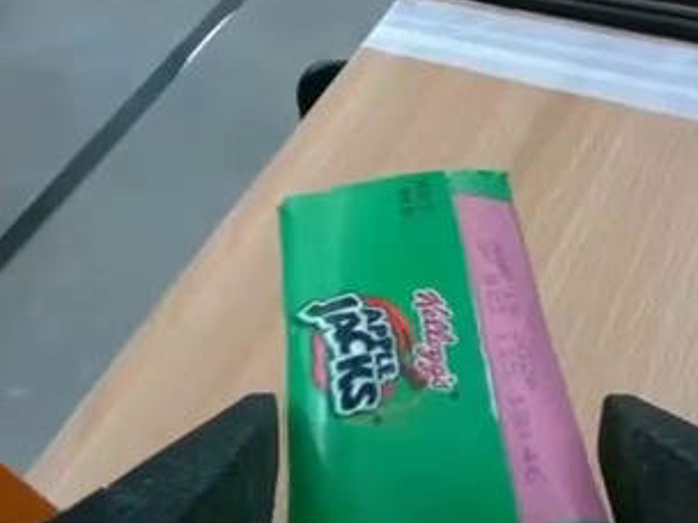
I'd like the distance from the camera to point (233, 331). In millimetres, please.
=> 262 mm.
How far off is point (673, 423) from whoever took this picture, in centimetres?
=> 9.2 cm.
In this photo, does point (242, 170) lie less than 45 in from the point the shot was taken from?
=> No.
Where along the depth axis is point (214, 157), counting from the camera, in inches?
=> 71.0 in.
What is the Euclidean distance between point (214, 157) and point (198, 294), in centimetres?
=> 157.2 cm.
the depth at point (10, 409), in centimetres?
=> 143.8 cm.
